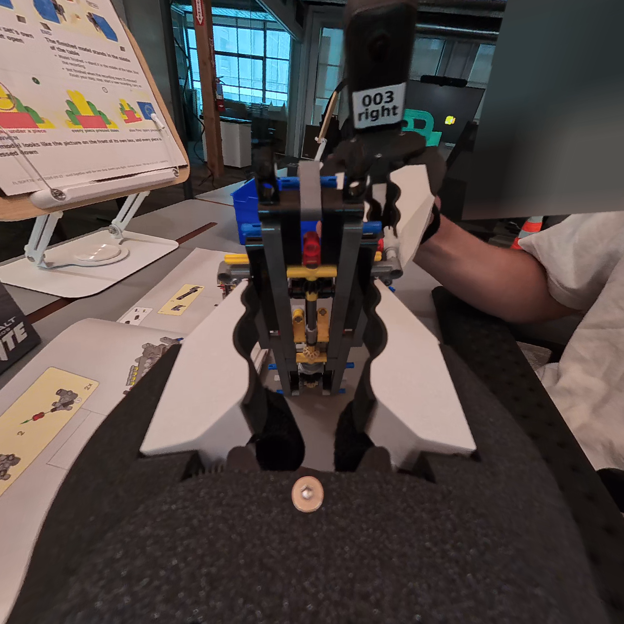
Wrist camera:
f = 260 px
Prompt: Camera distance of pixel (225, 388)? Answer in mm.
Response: 76 millimetres

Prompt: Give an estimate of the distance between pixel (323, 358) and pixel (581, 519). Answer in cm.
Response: 22 centimetres

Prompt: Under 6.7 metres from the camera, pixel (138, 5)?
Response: yes

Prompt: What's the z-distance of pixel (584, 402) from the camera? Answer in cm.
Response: 29 centimetres

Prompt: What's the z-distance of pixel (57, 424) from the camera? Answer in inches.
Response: 8 inches

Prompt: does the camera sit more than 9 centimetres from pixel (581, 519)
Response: yes

